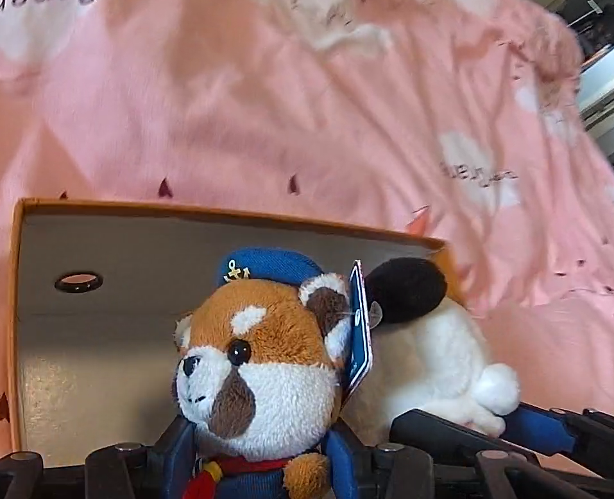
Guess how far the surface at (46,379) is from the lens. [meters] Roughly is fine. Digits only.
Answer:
0.22
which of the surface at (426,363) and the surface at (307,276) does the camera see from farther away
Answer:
surface at (426,363)
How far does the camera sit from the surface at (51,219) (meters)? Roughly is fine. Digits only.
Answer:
0.16
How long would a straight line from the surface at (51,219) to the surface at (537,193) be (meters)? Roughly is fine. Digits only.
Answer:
0.63
